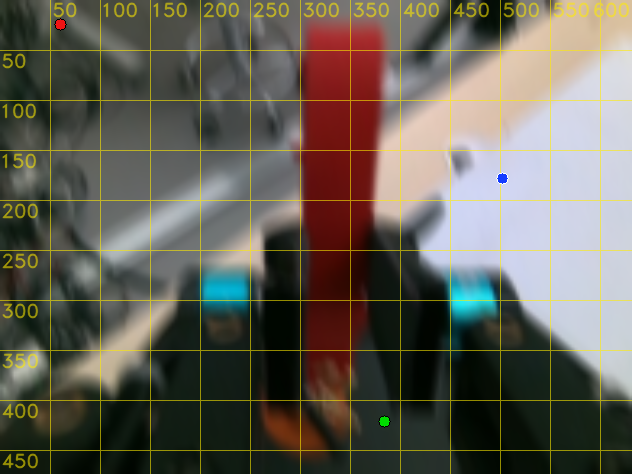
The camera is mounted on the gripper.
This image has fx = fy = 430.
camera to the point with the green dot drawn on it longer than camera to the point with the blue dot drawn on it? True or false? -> False.
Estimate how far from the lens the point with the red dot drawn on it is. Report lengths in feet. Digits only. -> 4.6
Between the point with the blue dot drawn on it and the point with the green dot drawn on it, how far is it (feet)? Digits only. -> 0.8
